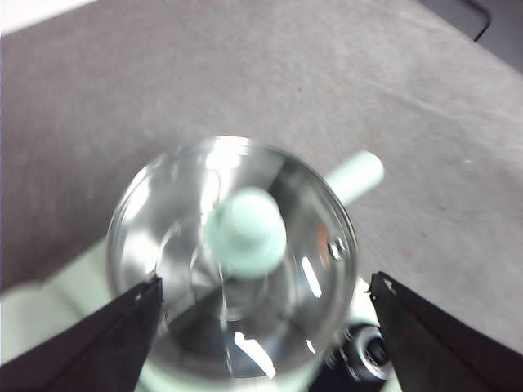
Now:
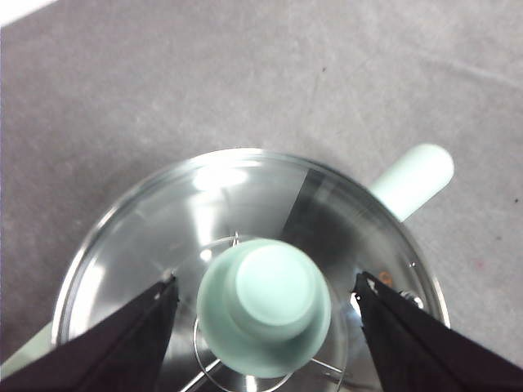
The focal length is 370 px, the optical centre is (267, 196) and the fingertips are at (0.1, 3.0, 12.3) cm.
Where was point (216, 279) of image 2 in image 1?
[216, 218]
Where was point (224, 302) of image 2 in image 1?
[221, 227]
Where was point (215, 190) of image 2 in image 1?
[212, 169]
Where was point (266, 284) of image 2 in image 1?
[248, 215]
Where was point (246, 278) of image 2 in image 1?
[237, 211]
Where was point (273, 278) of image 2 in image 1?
[252, 212]
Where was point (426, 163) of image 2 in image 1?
[363, 164]
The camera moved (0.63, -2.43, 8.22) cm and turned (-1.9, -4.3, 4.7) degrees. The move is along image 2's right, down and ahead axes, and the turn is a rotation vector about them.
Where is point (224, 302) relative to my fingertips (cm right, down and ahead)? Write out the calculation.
In image 1: (221, 227)
Lens distortion: small
Without the rotation = (221, 227) rotated by (1.9, 4.3, -4.7) degrees = (251, 217)
Parallax in y = 217 - 302 = -85 px
Pixels from centre = 217 - 196 = 21 px
Depth = (focal length * move down - pixels from centre * move ahead) / parallax = (370 * (-2.43) - 21 * 8.22) / (-85) = (-899.1 - 172.62) / (-85) = -1071.72 / (-85) = 12.6 cm
Right of the camera = (x - centre x) * depth / focal length = (224 - 267) * 12.6 / 370 = -1.5 cm
Down from the camera = (y - centre y) * depth / focal length = (302 - 196) * 12.6 / 370 = 3.6 cm
From the fingertips = (right, down, depth) - fingertips = (-1.5, 3.6, 12.6) - (0.1, 3.0, 12.3) = (-1.6, 0.6, 0.3) cm
Would closing now pinch that exact spot? yes
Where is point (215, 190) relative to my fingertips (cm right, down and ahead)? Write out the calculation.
In image 1: (212, 169)
Lens distortion: small
Without the rotation = (212, 169) rotated by (1.9, 4.3, -4.7) degrees = (237, 160)
Parallax in y = 160 - 190 = -30 px
Pixels from centre = 160 - 196 = -36 px
Depth = (focal length * move down - pixels from centre * move ahead) / parallax = (370 * (-2.43) - (-36) * 8.22) / (-30) = (-899.1 - (-295.92)) / (-30) = -603.18 / (-30) = 20.1 cm
Right of the camera = (x - centre x) * depth / focal length = (215 - 267) * 20.1 / 370 = -2.8 cm
Down from the camera = (y - centre y) * depth / focal length = (190 - 196) * 20.1 / 370 = -0.3 cm
From the fingertips = (right, down, depth) - fingertips = (-2.8, -0.3, 20.1) - (0.1, 3.0, 12.3) = (-2.9, -3.3, 7.8) cm
Would closing now pinch that exact spot? no
